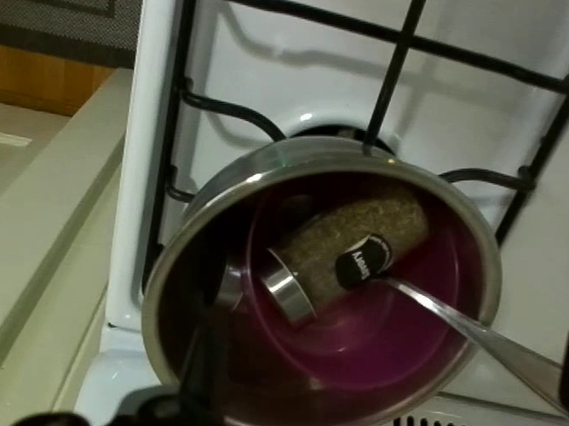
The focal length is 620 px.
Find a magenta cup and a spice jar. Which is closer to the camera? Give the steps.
Magenta cup: pixel (373, 338), depth ~ 35.0 cm
Spice jar: pixel (347, 245), depth ~ 30.4 cm
Depths: 30.4 < 35.0
Closer: spice jar
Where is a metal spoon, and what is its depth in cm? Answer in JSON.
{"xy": [536, 370], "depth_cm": 30.6}
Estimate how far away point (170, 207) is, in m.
0.406
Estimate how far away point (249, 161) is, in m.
0.291
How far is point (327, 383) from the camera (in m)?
0.303
